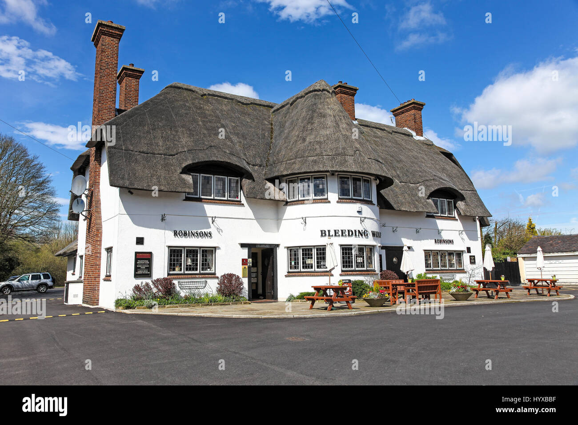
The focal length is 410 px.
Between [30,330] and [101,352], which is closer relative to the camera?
[101,352]

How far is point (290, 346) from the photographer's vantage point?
7688 mm

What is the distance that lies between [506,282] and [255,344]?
1533 cm

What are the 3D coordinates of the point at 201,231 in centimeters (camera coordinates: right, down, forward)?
(-371, 82, 1734)

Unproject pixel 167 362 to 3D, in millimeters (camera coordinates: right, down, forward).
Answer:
(-1898, 2357, 6434)

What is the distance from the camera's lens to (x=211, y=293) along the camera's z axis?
675 inches

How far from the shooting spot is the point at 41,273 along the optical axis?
3453 centimetres

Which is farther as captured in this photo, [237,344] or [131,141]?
[131,141]

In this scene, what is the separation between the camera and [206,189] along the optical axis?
17.9 metres

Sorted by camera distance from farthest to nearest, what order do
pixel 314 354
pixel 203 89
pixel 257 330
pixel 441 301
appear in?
pixel 203 89 > pixel 441 301 > pixel 257 330 > pixel 314 354

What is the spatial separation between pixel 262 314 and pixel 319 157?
788 centimetres

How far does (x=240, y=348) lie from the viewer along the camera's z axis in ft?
24.7

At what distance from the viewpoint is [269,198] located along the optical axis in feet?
60.7

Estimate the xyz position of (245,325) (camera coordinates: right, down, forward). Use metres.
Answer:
(-1.13, 2.95, 10.70)

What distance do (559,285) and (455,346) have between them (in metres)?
29.2

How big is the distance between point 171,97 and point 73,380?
1657 cm

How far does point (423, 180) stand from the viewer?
2320 centimetres

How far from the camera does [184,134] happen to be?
1788cm

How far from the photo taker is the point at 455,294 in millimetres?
16766

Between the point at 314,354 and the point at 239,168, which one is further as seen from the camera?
the point at 239,168

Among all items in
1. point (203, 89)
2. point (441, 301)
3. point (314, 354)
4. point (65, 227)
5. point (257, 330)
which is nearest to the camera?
point (314, 354)

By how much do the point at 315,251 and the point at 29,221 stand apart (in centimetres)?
2712

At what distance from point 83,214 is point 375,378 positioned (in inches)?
739
